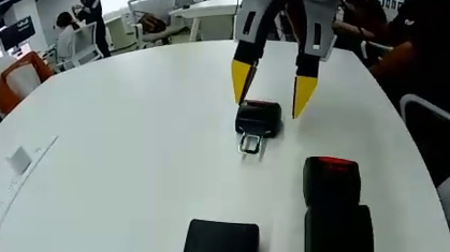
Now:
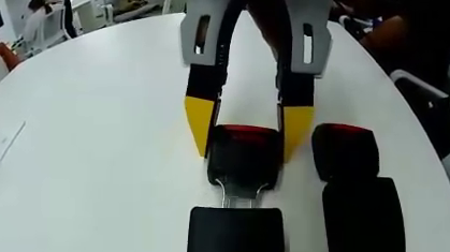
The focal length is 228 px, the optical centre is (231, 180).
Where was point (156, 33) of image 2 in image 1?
[182, 62]
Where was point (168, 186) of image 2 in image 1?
[181, 203]
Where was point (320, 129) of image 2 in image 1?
[310, 160]
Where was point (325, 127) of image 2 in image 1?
[315, 159]
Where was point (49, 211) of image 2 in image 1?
[80, 214]
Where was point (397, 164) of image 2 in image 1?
[387, 194]
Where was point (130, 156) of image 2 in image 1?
[152, 175]
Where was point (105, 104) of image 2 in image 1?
[134, 128]
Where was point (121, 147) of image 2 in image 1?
[146, 168]
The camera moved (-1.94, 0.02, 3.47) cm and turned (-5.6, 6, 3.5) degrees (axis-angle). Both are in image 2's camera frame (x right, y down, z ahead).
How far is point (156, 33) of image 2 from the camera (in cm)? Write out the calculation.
Match in image 1: (182, 62)
Lens distortion: too large to triangulate
Estimated depth: about 37.9 cm
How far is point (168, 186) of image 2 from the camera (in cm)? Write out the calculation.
Match in image 1: (181, 203)
Lens distortion: small
Without the rotation = (181, 203) rotated by (5.6, -6, -3.5) degrees = (157, 185)
Shift in x = 157 - 168 = -11 px
Pixels from centre = 157 - 231 = -74 px
Depth = (focal length * move right - pixels from centre * move ahead) / shift = (228 * (-1.94) - (-74) * 3.47) / (-11) = (-442.32 - (-256.78)) / (-11) = -185.54 / (-11) = 16.9 cm
